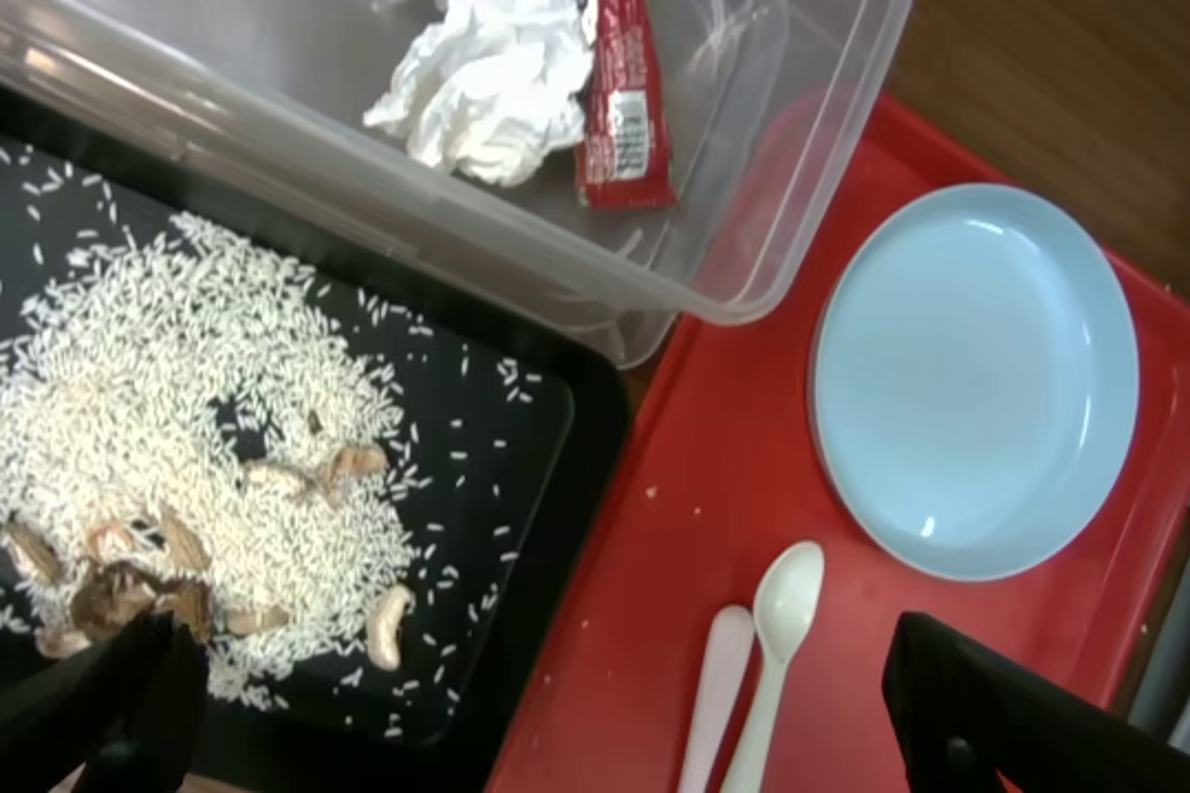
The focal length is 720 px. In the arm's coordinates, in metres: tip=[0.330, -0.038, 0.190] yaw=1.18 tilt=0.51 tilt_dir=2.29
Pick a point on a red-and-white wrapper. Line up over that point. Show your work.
Red-and-white wrapper: at (624, 150)
Where the gripper would land: (423, 482)
Error right in the picture ≈ 0.075 m
Error up in the picture ≈ 0.131 m
Picture right, in the arm's axes = (cos(yaw), sin(yaw)) = (cos(1.18), sin(1.18)) = (0.381, 0.925)
Picture up, in the arm's axes = (-sin(yaw), cos(yaw)) = (-0.925, 0.381)
Move = error right · picture right + error up · picture up = 0.075 · (0.381, 0.925) + 0.131 · (-0.925, 0.381) = (-0.093, 0.119) m
Target = tip + move = (0.330, -0.038) + (-0.093, 0.119) = (0.237, 0.081) m
Length of the move = √((-0.093)² + 0.119²) = 0.151 m
Lined up before the move (within 0.02 m)? 0.151 ≥ 0.02, so no
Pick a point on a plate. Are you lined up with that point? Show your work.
Plate: at (977, 338)
Where the gripper would land: (423, 482)
Error right in the picture ≈ 0.271 m
Error up in the picture ≈ 0.066 m
Picture right, in the arm's axes = (cos(yaw), sin(yaw)) = (cos(1.18), sin(1.18)) = (0.381, 0.925)
Picture up, in the arm's axes = (-sin(yaw), cos(yaw)) = (-0.925, 0.381)
Move = error right · picture right + error up · picture up = 0.271 · (0.381, 0.925) + 0.066 · (-0.925, 0.381) = (0.042, 0.276) m
Target = tip + move = (0.330, -0.038) + (0.042, 0.276) = (0.372, 0.238) m
Length of the move = √(0.042² + 0.276²) = 0.279 m
Lined up (within 0.02 m)? 0.279 ≥ 0.02, so no
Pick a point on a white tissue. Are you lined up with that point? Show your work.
White tissue: at (479, 102)
Where the gripper would land: (423, 482)
Error right in the picture ≈ 0.016 m
Error up in the picture ≈ 0.142 m
Picture right, in the arm's axes = (cos(yaw), sin(yaw)) = (cos(1.18), sin(1.18)) = (0.381, 0.925)
Picture up, in the arm's axes = (-sin(yaw), cos(yaw)) = (-0.925, 0.381)
Move = error right · picture right + error up · picture up = 0.016 · (0.381, 0.925) + 0.142 · (-0.925, 0.381) = (-0.125, 0.069) m
Target = tip + move = (0.330, -0.038) + (-0.125, 0.069) = (0.205, 0.031) m
Length of the move = √((-0.125)² + 0.069²) = 0.143 m
Lined up (within 0.02 m)? 0.143 ≥ 0.02, so no
